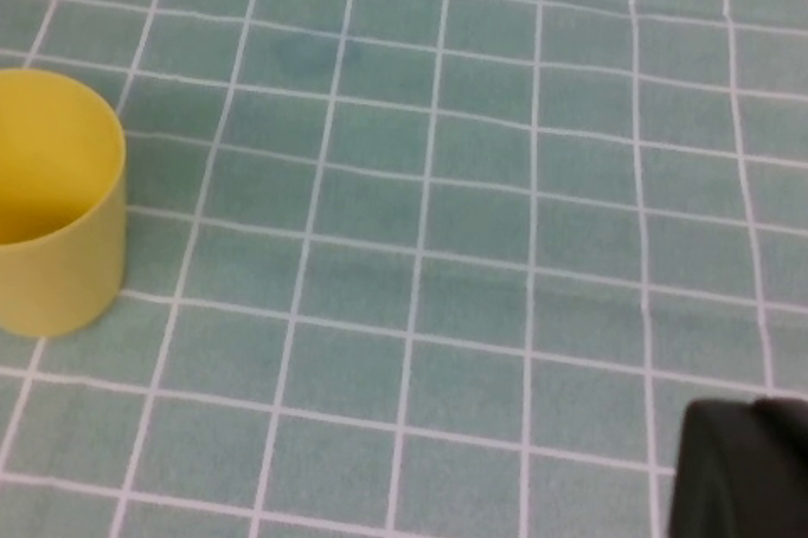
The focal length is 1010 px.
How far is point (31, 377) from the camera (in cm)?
39.0
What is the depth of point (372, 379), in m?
0.40
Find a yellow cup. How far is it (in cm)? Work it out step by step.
Location: (7, 162)
Opposite edges: (6, 69), (6, 328)
Size in pixels = 328 − 69 = 259 px
Actual size ≈ 9.7 cm
Distance from the camera = focal length × actual size / size in pixels = 1010 × 9.7 / 259 = 37.8 cm
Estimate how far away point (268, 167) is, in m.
0.45
